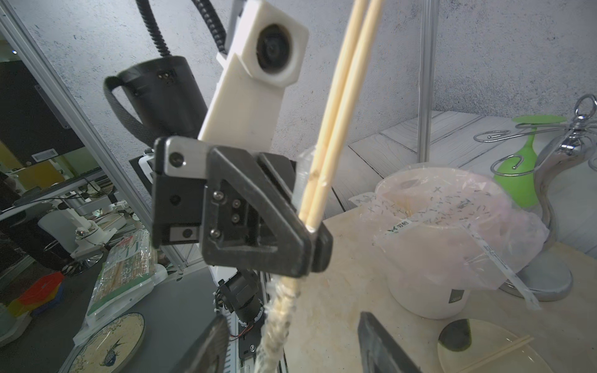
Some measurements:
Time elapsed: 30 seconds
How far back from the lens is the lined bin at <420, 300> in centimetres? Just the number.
41.2
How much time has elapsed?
30 seconds have elapsed.
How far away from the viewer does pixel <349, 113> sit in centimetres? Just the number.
6.8
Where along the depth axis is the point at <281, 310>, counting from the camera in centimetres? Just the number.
9.4
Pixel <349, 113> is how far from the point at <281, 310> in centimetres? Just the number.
8.0
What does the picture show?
A robot gripper holds a pair of wooden sticks above a table with a bag-lined bin, a metal stand and a plate.
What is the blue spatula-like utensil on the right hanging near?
The spatula-like utensil is green, not blue, and it is by a curved metal stand.
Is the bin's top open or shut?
Open
